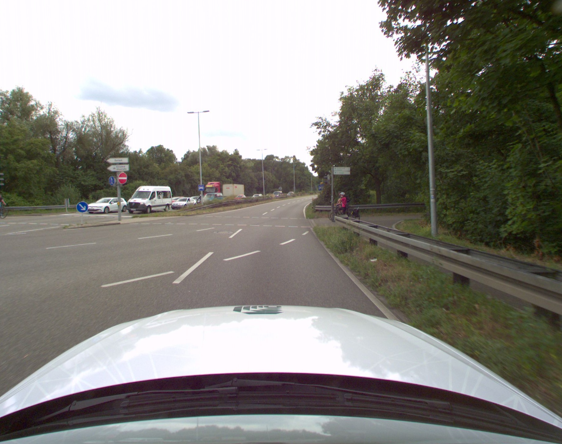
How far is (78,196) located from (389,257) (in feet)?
149

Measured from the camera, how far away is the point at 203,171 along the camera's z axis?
7286cm

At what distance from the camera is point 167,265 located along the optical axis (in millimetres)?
6437

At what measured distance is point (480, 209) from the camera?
10570 millimetres

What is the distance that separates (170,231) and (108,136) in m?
48.9

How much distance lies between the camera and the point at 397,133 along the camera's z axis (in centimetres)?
1337

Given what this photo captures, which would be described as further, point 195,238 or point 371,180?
point 371,180

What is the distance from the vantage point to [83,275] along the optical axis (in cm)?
548

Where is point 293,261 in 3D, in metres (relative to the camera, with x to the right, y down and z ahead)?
(0.26, 0.91, 7.24)

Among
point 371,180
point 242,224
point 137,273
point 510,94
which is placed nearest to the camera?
point 137,273

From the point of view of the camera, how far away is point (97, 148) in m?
50.1

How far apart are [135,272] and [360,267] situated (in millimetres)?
4504

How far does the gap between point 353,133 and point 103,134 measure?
157 ft

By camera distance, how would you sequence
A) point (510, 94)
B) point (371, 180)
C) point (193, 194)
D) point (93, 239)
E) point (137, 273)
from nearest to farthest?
point (137, 273), point (510, 94), point (93, 239), point (371, 180), point (193, 194)

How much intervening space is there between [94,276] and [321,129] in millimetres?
21923

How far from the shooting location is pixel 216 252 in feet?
26.5

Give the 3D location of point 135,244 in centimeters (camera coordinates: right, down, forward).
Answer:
(-467, 71, 908)

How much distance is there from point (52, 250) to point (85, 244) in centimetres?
114

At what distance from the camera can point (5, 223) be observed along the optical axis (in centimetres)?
1644

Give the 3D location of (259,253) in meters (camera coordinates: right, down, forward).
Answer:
(-0.62, 0.84, 8.16)

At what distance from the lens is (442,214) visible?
11.8m

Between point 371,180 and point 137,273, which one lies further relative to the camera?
point 371,180

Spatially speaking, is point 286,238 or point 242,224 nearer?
point 286,238
